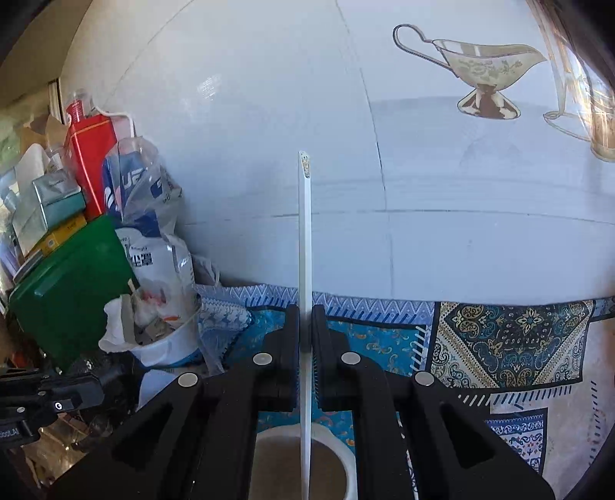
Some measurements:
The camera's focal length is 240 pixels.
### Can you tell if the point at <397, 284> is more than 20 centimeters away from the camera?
yep

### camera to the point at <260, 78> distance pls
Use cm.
17.3 centimeters

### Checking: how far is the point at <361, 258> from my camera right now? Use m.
0.245 meters

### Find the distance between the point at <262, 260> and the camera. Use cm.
31.4 centimeters

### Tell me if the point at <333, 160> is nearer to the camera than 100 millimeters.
nope

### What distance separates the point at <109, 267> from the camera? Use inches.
12.4 inches

